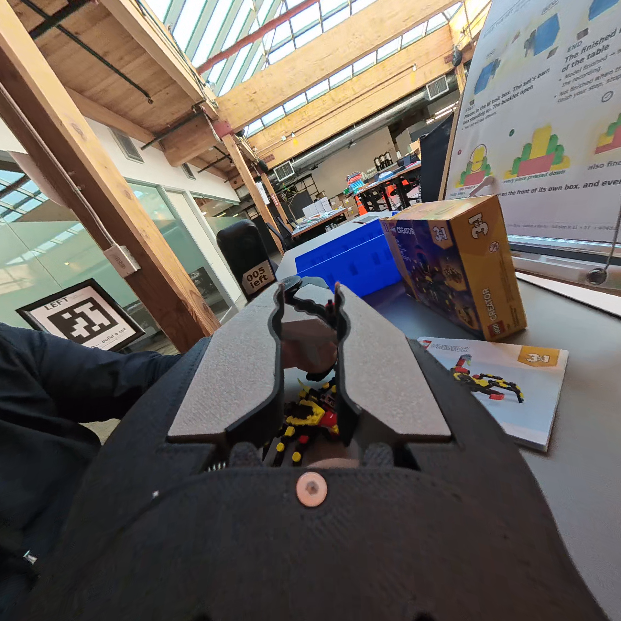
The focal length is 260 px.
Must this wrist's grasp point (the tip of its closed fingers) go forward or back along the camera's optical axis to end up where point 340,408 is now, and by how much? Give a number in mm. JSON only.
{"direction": "back", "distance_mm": 76}

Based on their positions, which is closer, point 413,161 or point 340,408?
point 340,408

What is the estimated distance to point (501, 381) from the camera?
0.743 ft

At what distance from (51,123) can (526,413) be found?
4.812ft

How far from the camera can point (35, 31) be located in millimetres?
1970

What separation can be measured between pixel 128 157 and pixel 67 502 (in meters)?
4.682

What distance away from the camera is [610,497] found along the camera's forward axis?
140mm

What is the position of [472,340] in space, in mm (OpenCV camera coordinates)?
(174, 32, 279)

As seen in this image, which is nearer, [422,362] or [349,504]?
[349,504]

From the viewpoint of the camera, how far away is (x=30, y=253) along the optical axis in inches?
88.54

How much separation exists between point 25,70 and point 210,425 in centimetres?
146.8

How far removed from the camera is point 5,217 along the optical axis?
228.1 cm

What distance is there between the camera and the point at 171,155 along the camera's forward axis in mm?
4704

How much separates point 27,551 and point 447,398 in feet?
1.543

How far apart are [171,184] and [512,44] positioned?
5.286 meters

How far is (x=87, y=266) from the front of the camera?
2692 mm

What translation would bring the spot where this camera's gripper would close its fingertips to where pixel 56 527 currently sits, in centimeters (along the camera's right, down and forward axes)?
(-30.7, 27.5, 16.2)

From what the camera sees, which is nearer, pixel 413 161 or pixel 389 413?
pixel 389 413

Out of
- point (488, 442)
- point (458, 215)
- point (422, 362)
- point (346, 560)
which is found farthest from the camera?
point (458, 215)

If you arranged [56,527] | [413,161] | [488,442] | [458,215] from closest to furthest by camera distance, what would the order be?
1. [488,442]
2. [458,215]
3. [56,527]
4. [413,161]

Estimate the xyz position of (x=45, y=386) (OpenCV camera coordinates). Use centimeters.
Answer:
(-37.9, 10.9, 37.3)

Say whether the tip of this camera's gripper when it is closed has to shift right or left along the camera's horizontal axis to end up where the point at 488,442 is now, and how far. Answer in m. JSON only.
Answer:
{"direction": "right", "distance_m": 0.043}

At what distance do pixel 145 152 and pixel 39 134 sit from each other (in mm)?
4129

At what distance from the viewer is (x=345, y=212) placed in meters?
3.382

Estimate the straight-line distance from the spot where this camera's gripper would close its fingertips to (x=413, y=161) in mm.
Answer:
5638

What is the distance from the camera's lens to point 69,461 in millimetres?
355

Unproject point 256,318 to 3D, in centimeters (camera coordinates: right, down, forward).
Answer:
(-2.2, 0.3, 10.5)
